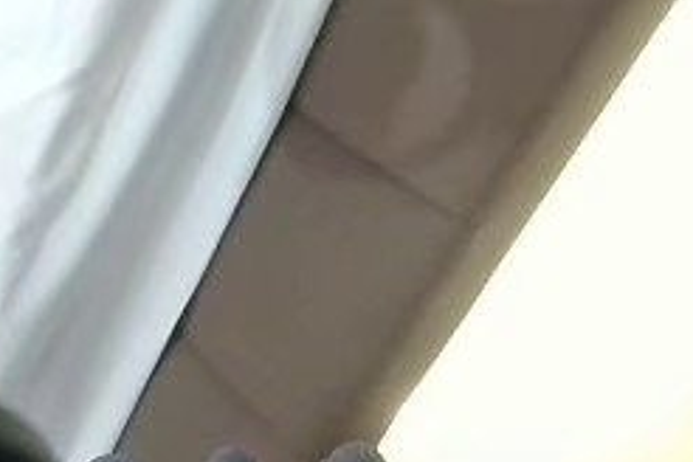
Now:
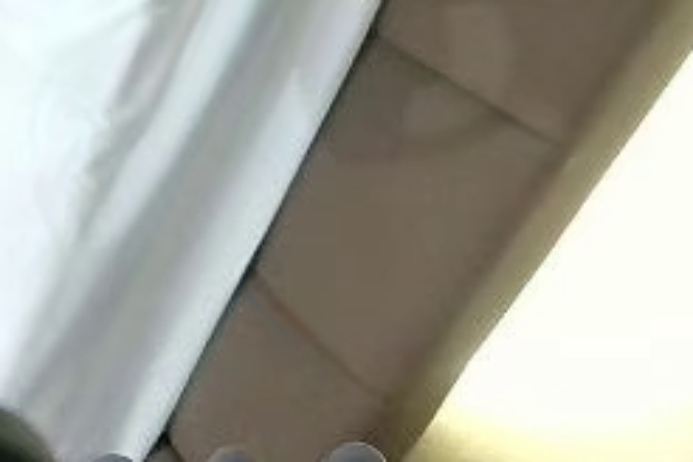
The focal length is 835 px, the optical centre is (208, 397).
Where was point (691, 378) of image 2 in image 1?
[601, 433]
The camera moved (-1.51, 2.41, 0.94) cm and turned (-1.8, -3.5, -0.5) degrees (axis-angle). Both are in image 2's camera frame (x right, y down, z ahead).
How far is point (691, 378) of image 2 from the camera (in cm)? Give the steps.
In image 1: (601, 433)
Lens distortion: small
Corrected for the turn = (601, 433) rotated by (1.8, 3.5, 0.5) degrees = (665, 411)
Parallax in y = 411 - 378 = 33 px
Pixels from centre = 411 - 397 = 14 px
Depth = (focal length * move down - pixels from centre * move ahead) / parallax = (835 * 2.41 - 14 * 0.94) / 33 = (2012.35 - 13.16) / 33 = 1999.19 / 33 = 60.6 cm
